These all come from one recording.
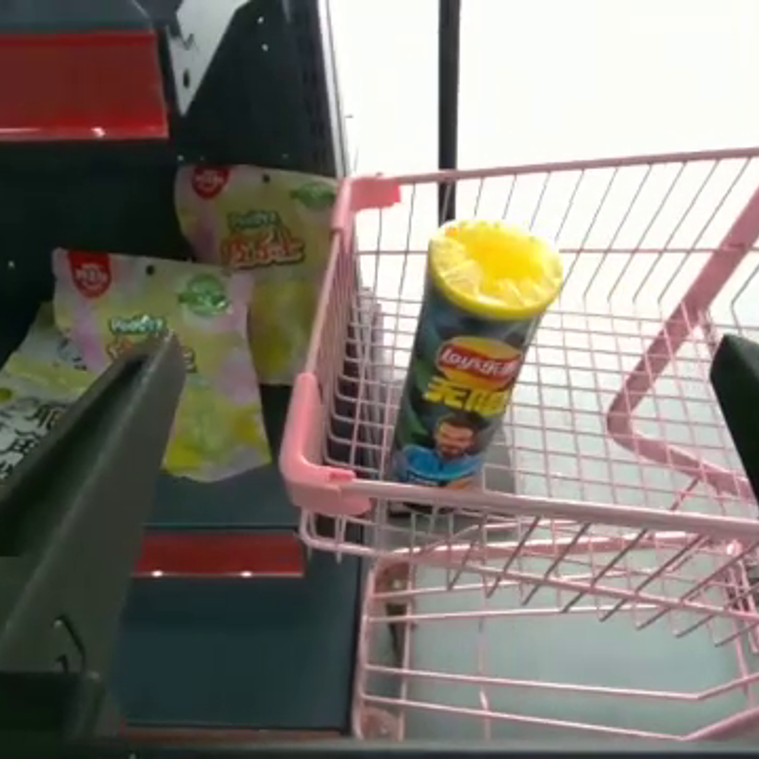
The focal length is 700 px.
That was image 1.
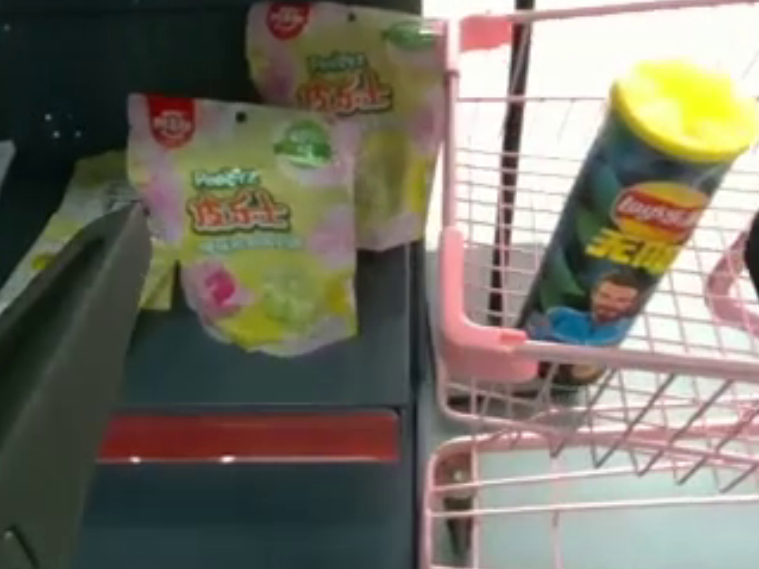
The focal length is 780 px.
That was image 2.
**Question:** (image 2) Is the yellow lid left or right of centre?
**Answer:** Right

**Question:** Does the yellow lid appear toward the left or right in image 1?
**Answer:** Right

